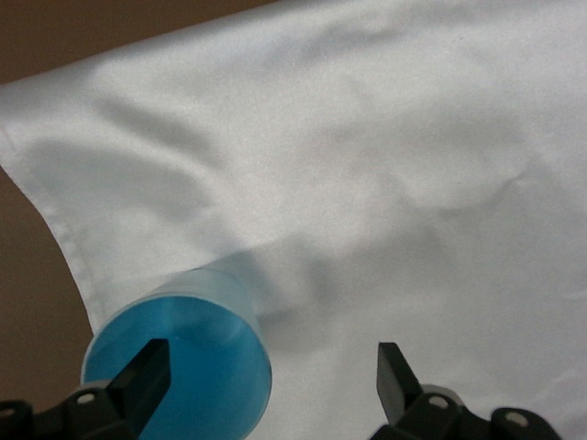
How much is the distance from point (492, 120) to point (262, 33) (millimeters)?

146

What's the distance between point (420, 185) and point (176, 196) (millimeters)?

149

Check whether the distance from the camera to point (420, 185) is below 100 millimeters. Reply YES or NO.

NO

